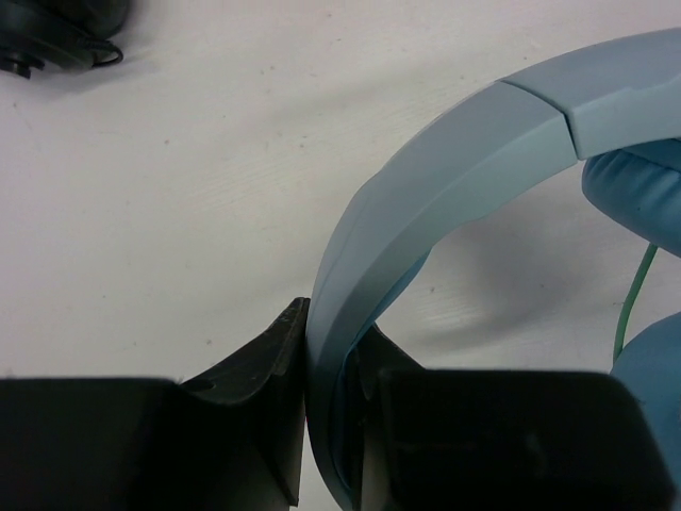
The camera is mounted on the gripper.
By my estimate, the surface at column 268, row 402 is 69 millimetres from the camera.
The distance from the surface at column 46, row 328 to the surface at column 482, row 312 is 341 millimetres.
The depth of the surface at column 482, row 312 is 295 millimetres.
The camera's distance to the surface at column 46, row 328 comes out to 332 millimetres.
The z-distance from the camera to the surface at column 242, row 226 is 305 millimetres.
